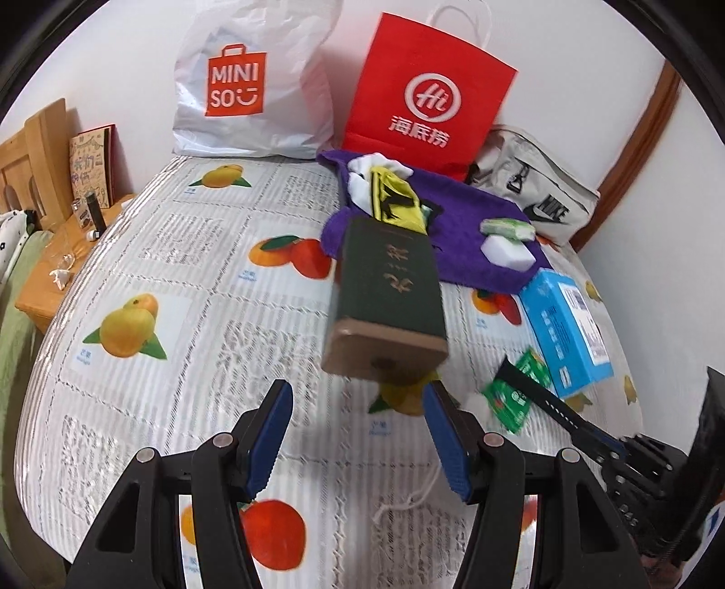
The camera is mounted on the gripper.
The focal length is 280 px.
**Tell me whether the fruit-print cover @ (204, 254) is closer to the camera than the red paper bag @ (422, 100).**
Yes

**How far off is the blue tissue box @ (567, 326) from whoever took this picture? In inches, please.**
The camera is 10.0 in from the blue tissue box @ (567, 326).

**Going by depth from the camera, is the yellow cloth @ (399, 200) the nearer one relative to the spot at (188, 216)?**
No

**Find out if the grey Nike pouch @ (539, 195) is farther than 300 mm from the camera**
Yes

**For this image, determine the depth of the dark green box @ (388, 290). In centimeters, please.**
18.8 cm or so.

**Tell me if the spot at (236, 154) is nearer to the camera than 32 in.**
Yes

